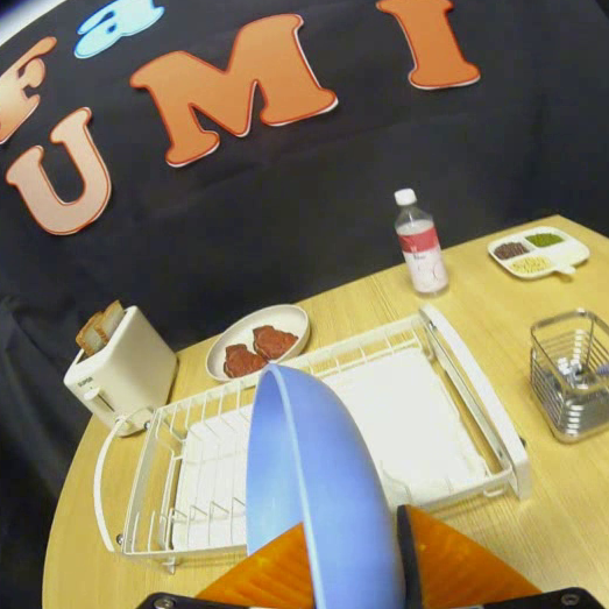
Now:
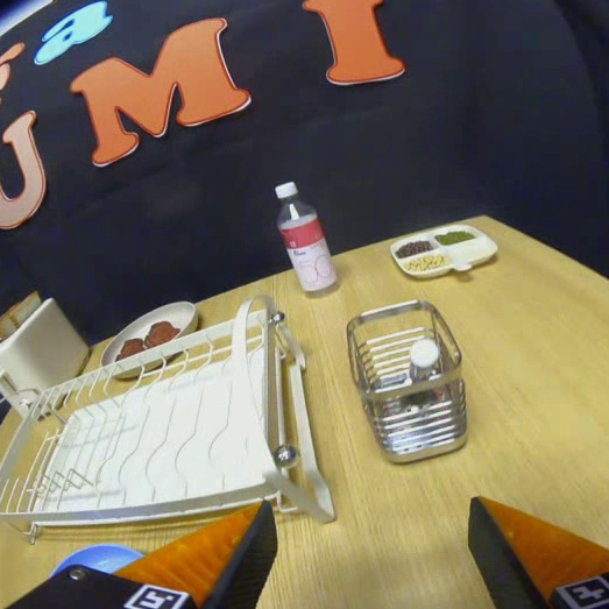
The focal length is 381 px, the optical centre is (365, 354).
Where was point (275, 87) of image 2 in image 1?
[357, 89]
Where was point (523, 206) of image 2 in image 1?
[589, 207]
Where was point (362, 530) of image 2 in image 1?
[554, 501]
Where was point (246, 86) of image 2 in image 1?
[331, 86]
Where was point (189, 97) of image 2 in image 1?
[271, 95]
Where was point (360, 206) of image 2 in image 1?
[443, 208]
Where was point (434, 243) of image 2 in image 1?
[528, 245]
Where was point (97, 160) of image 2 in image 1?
[172, 159]
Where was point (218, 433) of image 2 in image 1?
[388, 434]
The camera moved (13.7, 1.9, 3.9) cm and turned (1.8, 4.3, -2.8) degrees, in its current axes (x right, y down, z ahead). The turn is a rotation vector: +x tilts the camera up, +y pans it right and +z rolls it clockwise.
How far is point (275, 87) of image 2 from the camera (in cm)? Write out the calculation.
Match in image 1: (357, 89)
Lens distortion: too large to triangulate
Depth by eye ≈ 51.7 cm
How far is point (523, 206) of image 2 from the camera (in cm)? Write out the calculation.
Match in image 1: (589, 207)
Lens distortion: too large to triangulate
Depth by eye ≈ 73.2 cm
